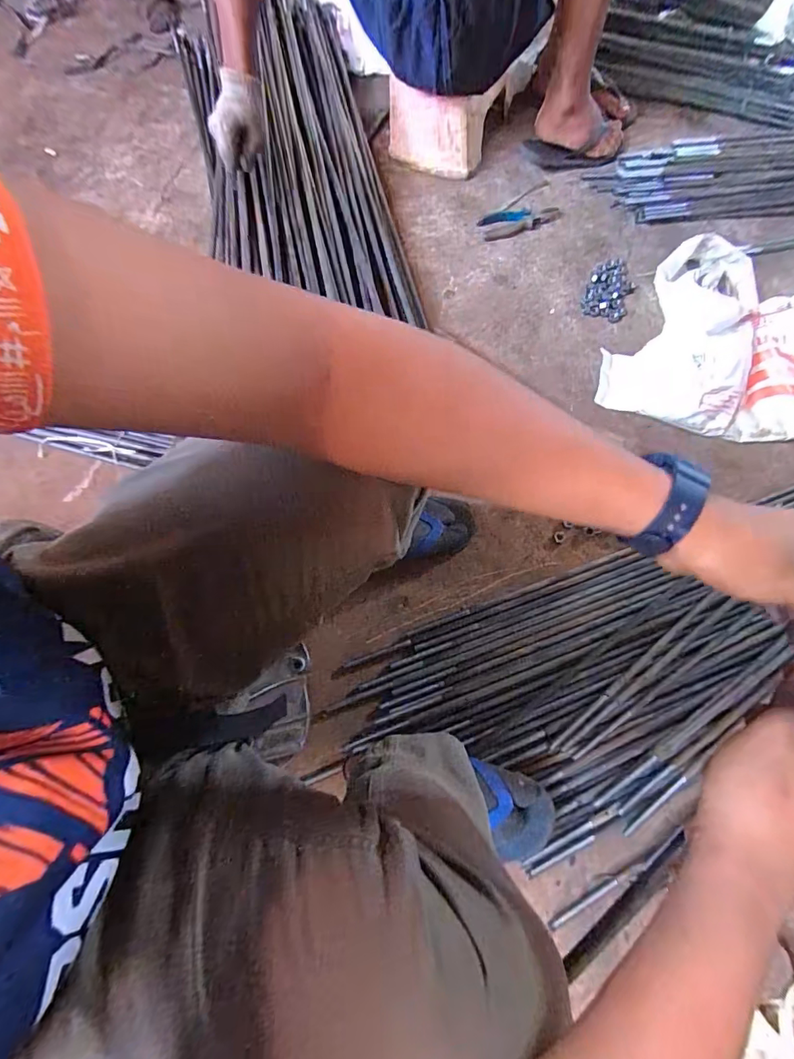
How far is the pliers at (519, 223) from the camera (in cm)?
97.0
